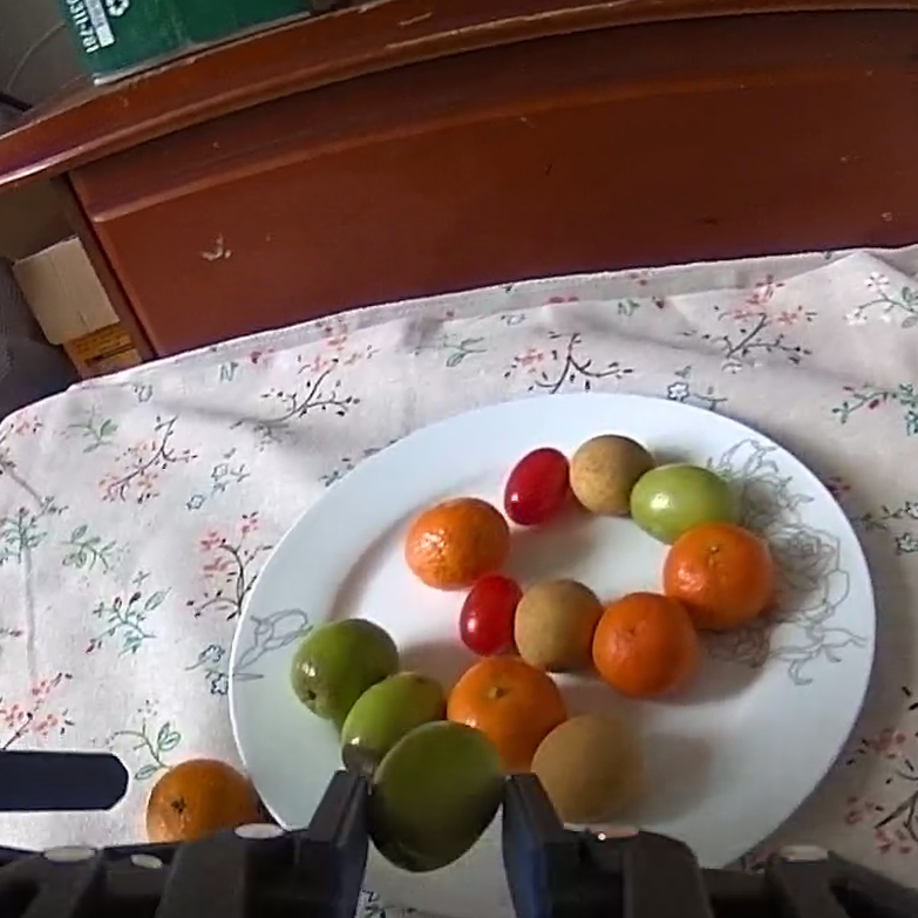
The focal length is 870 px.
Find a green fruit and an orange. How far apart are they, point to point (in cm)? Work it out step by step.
Green fruit: at (340, 659), depth ~ 25.6 cm
Orange: at (647, 648), depth ~ 23.4 cm
Difference in the image plane ~ 8.6 cm
Depth difference = 25.6 - 23.4 = 2.2 cm
Straight-line distance = sqrt(difference in the image plane**2 + depth difference**2) = sqrt(8.6**2 + 2.2**2) = 8.9 cm
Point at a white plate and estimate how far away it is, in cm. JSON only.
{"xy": [750, 733], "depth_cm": 22.7}
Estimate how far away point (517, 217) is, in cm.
37.0
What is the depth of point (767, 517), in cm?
27.1
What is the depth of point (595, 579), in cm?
28.3
